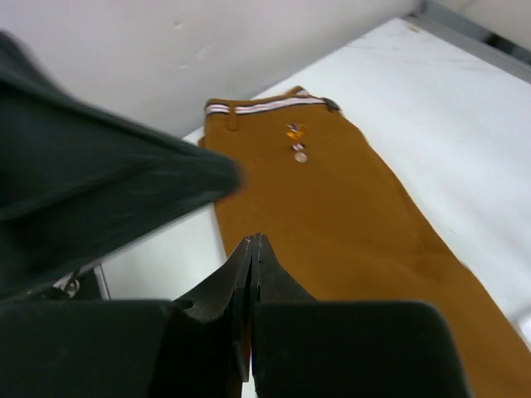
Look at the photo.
Figure out the distance from the fingertips to the waistband near (265,105). In cm, please.
41.3 cm
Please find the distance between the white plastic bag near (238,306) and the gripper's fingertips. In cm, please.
white plastic bag not visible
how much left or right till im lined up with the trousers near (357,224)
In cm, please.
right 11.3 cm
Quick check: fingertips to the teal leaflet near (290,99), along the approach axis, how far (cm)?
not in frame
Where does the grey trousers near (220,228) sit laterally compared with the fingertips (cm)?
not in frame
